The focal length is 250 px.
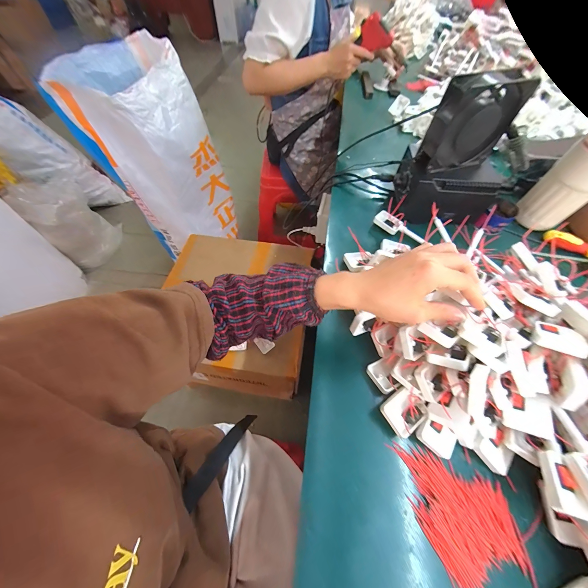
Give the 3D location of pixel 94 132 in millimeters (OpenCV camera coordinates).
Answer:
(-486, -392, 601)

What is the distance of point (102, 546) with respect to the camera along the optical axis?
17.3 centimetres

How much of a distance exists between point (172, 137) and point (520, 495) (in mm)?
1002

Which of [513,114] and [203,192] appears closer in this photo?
[513,114]

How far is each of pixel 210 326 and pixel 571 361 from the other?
0.39 meters

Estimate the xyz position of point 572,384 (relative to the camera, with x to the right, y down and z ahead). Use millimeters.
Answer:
(279, 91, 248)

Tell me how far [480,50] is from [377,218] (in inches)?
33.76

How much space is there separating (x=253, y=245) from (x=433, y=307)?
71.8 cm

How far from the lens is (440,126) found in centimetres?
36.9

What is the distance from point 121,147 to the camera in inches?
27.29

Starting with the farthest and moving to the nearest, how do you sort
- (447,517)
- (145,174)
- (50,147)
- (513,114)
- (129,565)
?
(50,147)
(145,174)
(513,114)
(447,517)
(129,565)

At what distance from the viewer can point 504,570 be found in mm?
228

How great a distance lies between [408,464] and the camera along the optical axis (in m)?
0.27

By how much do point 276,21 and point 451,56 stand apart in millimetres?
689

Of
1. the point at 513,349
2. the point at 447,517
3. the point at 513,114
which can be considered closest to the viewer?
the point at 447,517

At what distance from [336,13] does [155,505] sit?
1.11 m

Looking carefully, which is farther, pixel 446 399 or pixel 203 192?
pixel 203 192

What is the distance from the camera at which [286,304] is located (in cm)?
26.7

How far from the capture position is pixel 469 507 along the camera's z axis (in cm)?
24.8

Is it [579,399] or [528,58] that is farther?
[528,58]

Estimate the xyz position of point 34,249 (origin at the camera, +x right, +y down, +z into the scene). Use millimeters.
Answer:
(-988, -167, 941)

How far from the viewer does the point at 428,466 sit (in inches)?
10.61

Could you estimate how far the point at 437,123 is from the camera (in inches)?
14.58
